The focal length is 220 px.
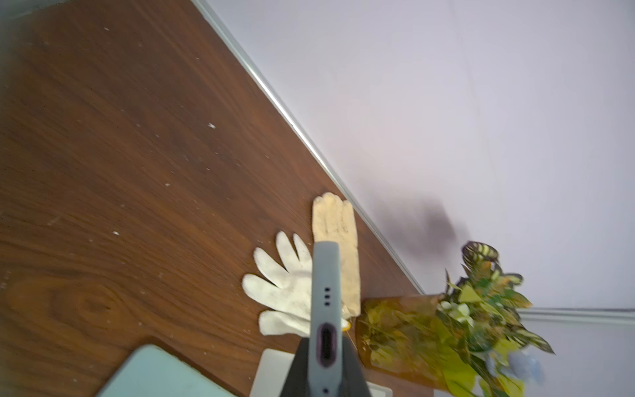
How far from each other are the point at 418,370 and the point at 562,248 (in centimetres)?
45.5

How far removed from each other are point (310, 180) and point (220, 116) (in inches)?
8.02

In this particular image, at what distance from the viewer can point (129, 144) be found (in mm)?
248

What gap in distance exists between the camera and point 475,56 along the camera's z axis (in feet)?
1.044

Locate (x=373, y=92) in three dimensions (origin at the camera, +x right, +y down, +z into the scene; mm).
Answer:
(101, -197, 399)

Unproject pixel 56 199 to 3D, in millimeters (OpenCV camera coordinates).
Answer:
(-234, -10, 198)

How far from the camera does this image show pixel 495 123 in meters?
0.374

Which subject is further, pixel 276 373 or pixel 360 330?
pixel 360 330

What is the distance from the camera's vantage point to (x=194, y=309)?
0.858 feet

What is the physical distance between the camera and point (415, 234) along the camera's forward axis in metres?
0.641

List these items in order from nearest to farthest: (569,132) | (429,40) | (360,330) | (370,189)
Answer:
(429,40) → (569,132) → (360,330) → (370,189)

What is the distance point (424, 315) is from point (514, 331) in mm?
137

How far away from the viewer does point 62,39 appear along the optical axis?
0.738 ft

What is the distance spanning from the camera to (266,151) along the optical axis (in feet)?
1.306

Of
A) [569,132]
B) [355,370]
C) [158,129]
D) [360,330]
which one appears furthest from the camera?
[360,330]

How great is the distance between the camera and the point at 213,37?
363 millimetres

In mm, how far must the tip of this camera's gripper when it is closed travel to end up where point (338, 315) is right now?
27

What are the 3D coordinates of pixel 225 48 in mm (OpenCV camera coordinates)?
(-156, -257, 378)

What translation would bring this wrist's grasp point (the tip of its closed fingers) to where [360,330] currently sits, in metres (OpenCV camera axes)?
(0.094, 0.195, 0.390)

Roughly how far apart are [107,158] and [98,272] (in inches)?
4.24

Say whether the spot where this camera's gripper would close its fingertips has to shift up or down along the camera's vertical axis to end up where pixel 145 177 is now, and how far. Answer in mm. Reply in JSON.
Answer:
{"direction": "up", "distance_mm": 85}

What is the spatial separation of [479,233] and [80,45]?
772 mm

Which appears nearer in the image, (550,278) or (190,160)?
(190,160)

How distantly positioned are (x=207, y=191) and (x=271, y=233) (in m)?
0.114

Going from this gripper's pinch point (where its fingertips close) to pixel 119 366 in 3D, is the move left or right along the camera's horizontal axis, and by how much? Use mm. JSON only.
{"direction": "left", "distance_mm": 184}

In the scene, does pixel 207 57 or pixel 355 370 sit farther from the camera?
pixel 207 57

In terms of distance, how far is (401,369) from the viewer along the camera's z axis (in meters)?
0.426
